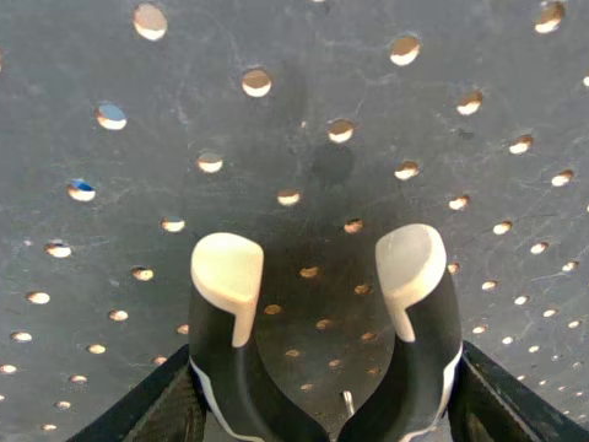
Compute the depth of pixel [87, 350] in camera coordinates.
~12.8cm
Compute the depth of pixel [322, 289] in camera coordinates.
~11.6cm
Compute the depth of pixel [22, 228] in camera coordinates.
~9.5cm
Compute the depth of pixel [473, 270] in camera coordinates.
~11.8cm
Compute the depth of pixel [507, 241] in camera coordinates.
~11.5cm
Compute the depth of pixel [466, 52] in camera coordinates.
~7.7cm
